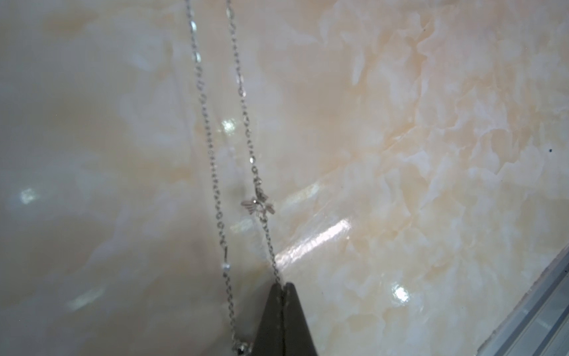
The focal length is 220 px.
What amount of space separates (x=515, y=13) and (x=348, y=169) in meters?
0.206

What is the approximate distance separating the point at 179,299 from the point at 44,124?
0.236ft

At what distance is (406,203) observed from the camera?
0.130 meters

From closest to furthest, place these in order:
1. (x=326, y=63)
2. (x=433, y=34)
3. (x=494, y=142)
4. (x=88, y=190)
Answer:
(x=88, y=190) → (x=326, y=63) → (x=433, y=34) → (x=494, y=142)

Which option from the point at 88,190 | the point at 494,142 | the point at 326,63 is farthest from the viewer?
the point at 494,142

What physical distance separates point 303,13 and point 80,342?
0.151 m

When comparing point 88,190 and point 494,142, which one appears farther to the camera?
point 494,142

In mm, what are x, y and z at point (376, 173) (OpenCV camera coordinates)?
(50, -3, 122)

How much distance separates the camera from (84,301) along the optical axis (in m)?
0.076

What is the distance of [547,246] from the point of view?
0.187 m

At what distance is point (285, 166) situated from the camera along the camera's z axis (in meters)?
0.102

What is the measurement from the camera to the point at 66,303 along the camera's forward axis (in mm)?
74

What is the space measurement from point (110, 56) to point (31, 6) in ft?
0.080

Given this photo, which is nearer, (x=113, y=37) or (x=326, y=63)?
(x=113, y=37)

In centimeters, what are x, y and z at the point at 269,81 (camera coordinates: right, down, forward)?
(-0.7, -4.1, 10.0)

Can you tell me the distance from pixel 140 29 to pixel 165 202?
0.061 metres

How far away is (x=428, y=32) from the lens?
0.139 meters

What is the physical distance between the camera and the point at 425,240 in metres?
0.135

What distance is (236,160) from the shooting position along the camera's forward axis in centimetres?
9.4

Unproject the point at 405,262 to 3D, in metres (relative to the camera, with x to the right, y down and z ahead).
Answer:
(0.069, 0.045, 0.129)

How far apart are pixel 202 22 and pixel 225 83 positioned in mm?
24

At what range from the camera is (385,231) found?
12.4 centimetres

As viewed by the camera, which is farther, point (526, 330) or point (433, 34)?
point (526, 330)
